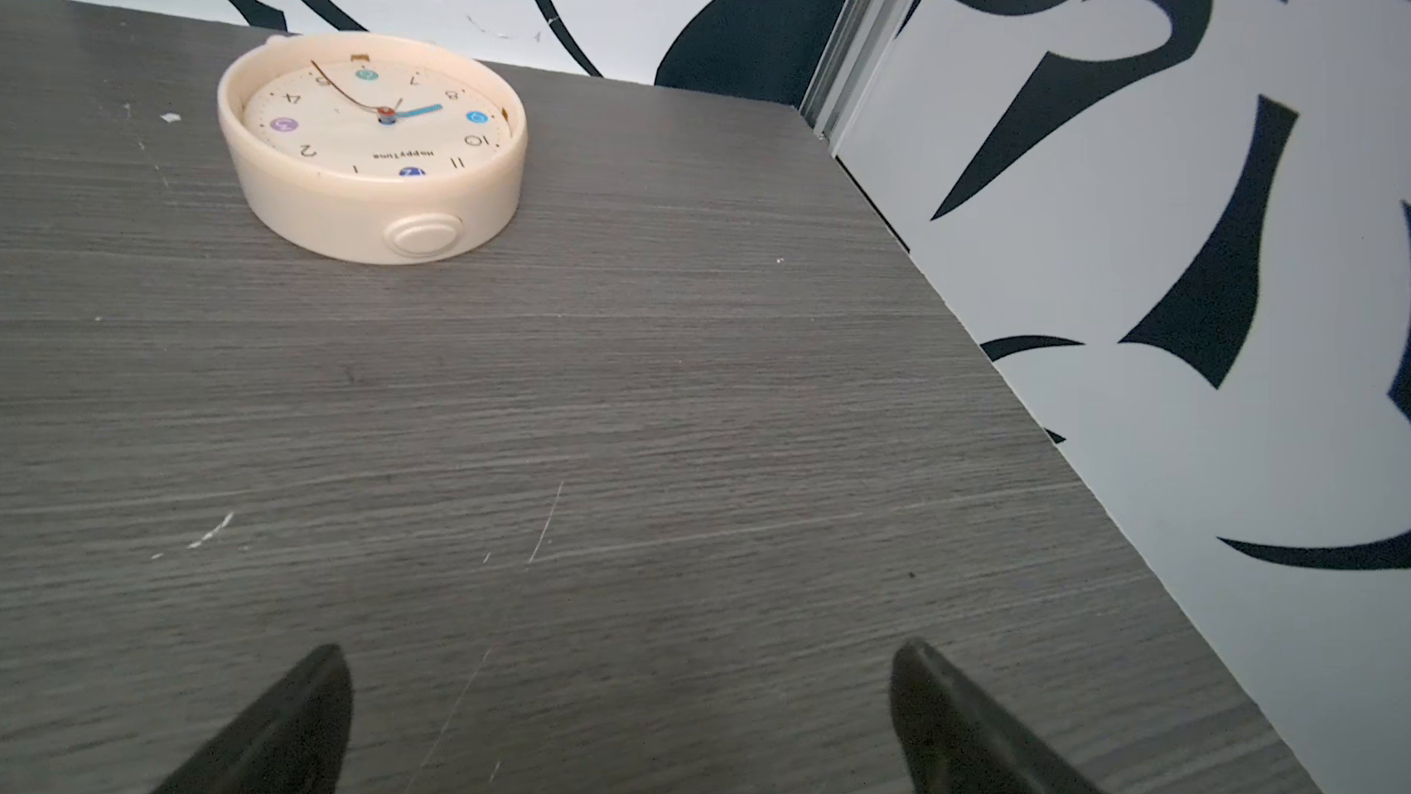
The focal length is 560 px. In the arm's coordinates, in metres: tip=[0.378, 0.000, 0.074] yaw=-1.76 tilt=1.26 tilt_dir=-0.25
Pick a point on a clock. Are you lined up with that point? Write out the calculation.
Clock: pixel (372, 139)
Going straight down, the gripper lands at: (585, 754)
Offset right in the picture ≈ -0.105 m
Offset up in the picture ≈ 0.193 m
Picture right, in the arm's axes = (cos(yaw), sin(yaw)) = (cos(-1.76), sin(-1.76)) = (-0.188, -0.982)
Picture up, in the arm's axes = (-sin(yaw), cos(yaw)) = (0.982, -0.188)
Move = offset right × picture right + offset up × picture up = -0.105 × (-0.188, -0.982) + 0.193 × (0.982, -0.188) = (0.209, 0.067) m
New position = tip + move = (0.378, 0.000) + (0.209, 0.067) = (0.587, 0.067) m
Distance to move = √(0.209² + 0.067²) = 0.219 m
Lined up (within 0.02 m)? 0.219 ≥ 0.02, so no
